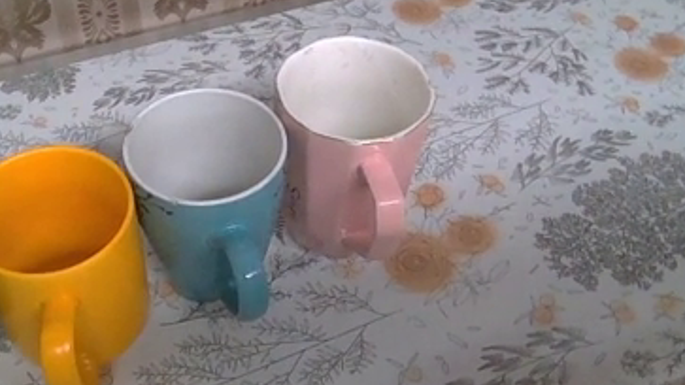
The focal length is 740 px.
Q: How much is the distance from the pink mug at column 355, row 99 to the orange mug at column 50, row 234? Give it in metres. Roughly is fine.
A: Around 0.18 m, point to point.
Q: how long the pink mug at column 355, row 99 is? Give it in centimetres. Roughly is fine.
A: Roughly 12 cm at its longest.
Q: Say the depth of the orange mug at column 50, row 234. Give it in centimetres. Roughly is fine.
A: It's roughly 39 cm from the lens.
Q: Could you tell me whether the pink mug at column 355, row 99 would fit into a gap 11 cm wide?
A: yes
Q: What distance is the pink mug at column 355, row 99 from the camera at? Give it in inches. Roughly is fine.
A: The camera is 16 in from the pink mug at column 355, row 99.
